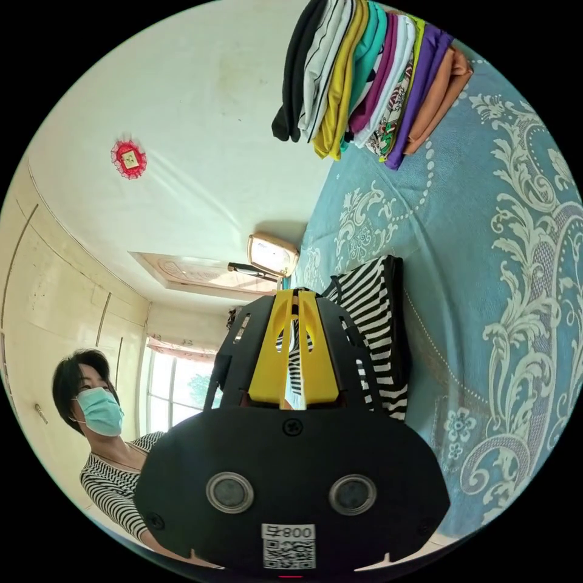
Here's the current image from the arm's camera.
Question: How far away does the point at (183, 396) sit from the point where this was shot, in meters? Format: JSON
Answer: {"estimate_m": 3.122}

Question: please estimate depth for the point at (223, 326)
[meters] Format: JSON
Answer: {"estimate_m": 3.597}

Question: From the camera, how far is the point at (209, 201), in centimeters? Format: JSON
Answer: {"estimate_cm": 98.6}

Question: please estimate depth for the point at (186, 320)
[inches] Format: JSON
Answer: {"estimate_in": 135.6}

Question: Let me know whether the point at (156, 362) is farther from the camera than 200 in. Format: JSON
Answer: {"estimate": false}

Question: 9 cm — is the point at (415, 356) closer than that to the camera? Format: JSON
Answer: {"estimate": false}

